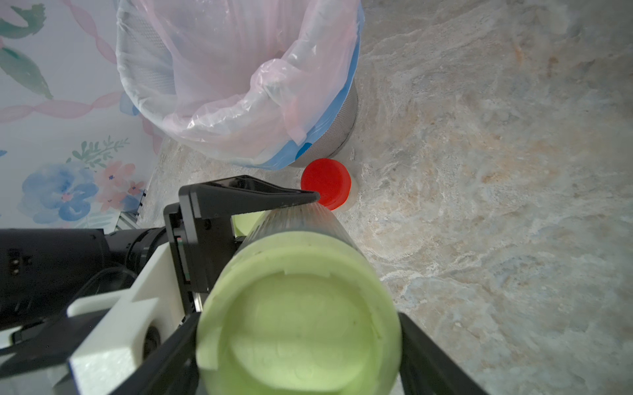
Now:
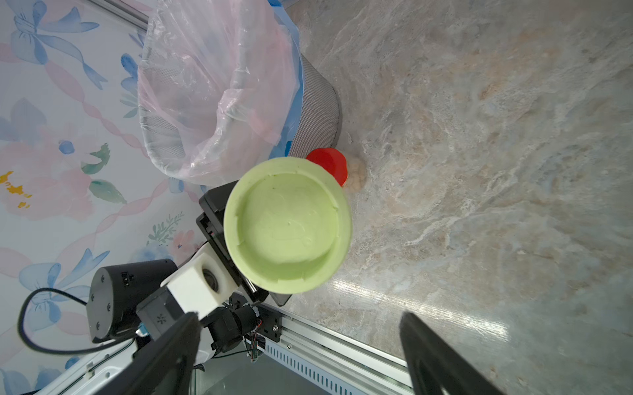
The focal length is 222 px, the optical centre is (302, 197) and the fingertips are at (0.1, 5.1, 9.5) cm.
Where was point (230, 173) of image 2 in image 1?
[230, 151]
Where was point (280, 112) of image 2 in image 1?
[317, 108]
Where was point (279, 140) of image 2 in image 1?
[301, 139]
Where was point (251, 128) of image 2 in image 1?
[281, 115]
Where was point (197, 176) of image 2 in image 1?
[187, 139]
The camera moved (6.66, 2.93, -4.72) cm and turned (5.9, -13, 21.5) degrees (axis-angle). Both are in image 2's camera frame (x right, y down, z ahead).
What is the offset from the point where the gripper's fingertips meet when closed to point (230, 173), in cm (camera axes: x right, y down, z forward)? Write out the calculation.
Match in image 1: (230, 151)
Lens distortion: small
Corrected for the turn = (230, 151) rotated by (-5.9, 13, -21.5) degrees = (275, 194)
Shift in x = 275 - 230 = 45 px
Pixels from centre = 275 - 302 = -27 px
Depth = (focal length * move right - pixels from centre * move ahead) / shift = (222 * 6.66 - (-27) * (-4.72)) / 45 = (1478.52 - 127.44) / 45 = 1351.08 / 45 = 30.0 cm
Right of the camera: about -9.7 cm
Down from the camera: about -3.0 cm
From the fingertips = (right, down, depth) - fingertips = (-9.7, -3.0, 30.0) - (0.1, 5.1, 9.5) = (-9.8, -8.1, 20.5) cm
Between the fingers? no
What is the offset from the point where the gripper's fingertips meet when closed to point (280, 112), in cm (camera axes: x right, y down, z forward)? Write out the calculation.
Match in image 1: (317, 108)
Lens distortion: small
Corrected for the turn = (317, 108) rotated by (-5.9, 13, -21.5) degrees = (337, 123)
Shift in x = 337 - 280 = 57 px
Pixels from centre = 337 - 302 = 35 px
Depth = (focal length * move right - pixels from centre * move ahead) / shift = (222 * 6.66 - 35 * (-4.72)) / 57 = (1478.52 - (-165.2)) / 57 = 1643.72 / 57 = 28.8 cm
Right of the camera: about -2.9 cm
Down from the camera: about -10.4 cm
From the fingertips = (right, down, depth) - fingertips = (-2.9, -10.4, 28.8) - (0.1, 5.1, 9.5) = (-3.0, -15.5, 19.3) cm
Between the fingers? no
